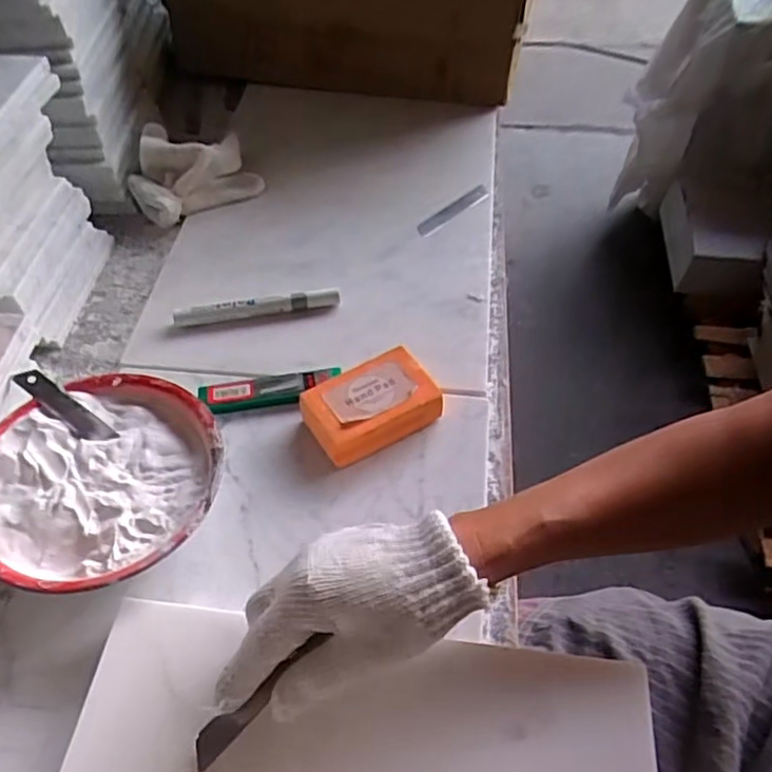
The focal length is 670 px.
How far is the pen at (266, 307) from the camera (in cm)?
56.9
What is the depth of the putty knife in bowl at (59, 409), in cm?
46.8
